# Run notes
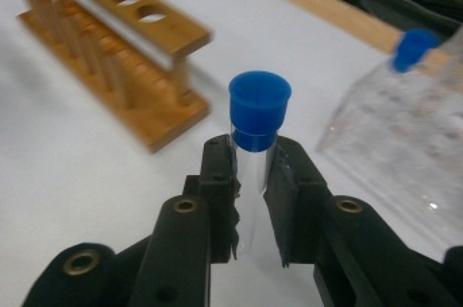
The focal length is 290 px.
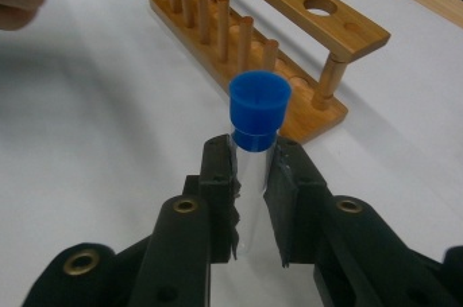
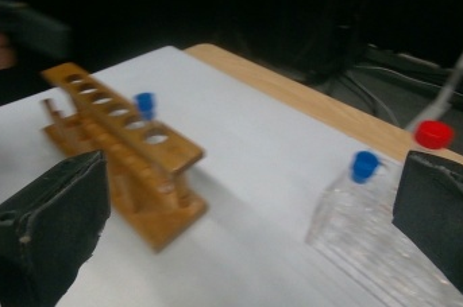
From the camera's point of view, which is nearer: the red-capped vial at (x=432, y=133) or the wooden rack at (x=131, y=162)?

red-capped vial

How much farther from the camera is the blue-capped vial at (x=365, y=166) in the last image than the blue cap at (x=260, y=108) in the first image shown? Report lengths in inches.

4.9

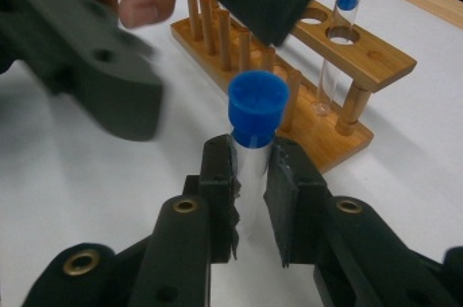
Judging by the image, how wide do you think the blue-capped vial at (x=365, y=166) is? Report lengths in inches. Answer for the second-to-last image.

0.8

